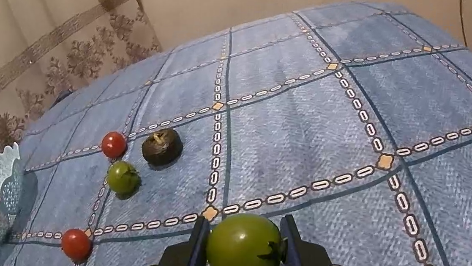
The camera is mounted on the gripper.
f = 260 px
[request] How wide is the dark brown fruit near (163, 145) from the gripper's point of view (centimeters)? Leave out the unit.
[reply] 4
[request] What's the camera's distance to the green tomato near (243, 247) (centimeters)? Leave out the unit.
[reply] 10
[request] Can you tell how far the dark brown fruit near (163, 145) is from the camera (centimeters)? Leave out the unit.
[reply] 22
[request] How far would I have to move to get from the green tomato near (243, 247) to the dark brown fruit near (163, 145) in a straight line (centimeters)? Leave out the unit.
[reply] 15
